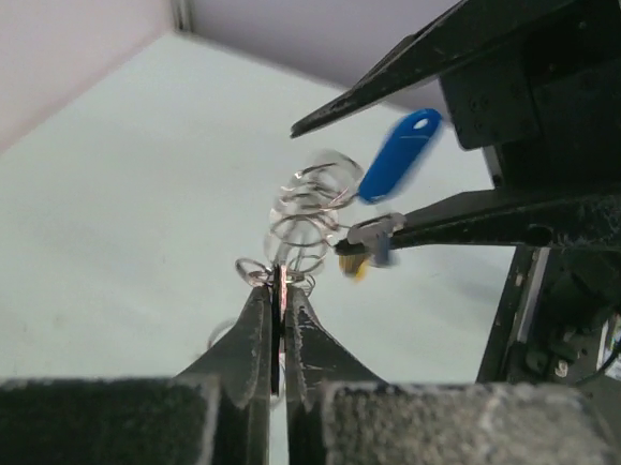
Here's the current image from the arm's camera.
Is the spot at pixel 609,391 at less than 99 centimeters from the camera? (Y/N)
Y.

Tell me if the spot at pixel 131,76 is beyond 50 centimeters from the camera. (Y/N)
Y.

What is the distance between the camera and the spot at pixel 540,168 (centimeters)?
18.5 centimeters.

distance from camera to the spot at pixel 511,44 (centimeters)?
17.4 centimeters.

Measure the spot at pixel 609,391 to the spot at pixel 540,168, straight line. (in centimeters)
42.3 centimeters.

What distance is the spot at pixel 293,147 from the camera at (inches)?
27.3 inches.

